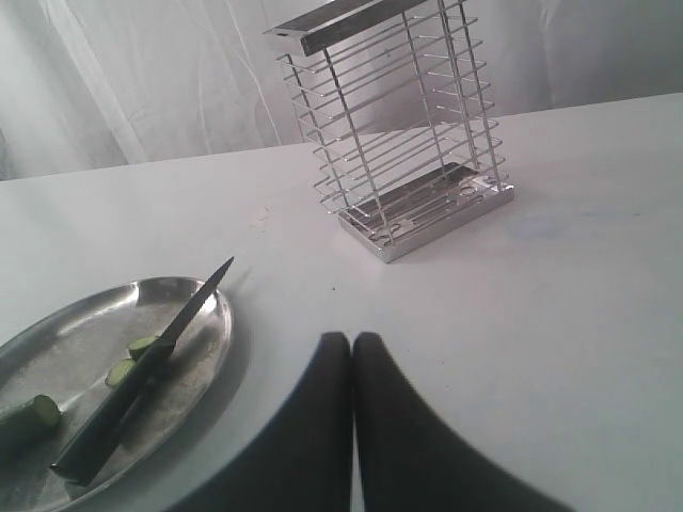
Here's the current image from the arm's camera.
Seen from the camera, the spot at (x=539, y=82) lies at a depth of 75 cm.
Looking through the camera, the spot at (x=676, y=468) is about 28 cm away.
By my estimate, the spot at (x=66, y=127) is 114 cm from the camera.
By my estimate, the spot at (x=204, y=205) is 77 cm from the camera.
The spot at (x=30, y=246) sits 79 cm from the camera.
The camera sees the spot at (x=479, y=284) at a depth of 45 cm.
Along the camera's viewing axis, the spot at (x=66, y=345) is 52 cm out.
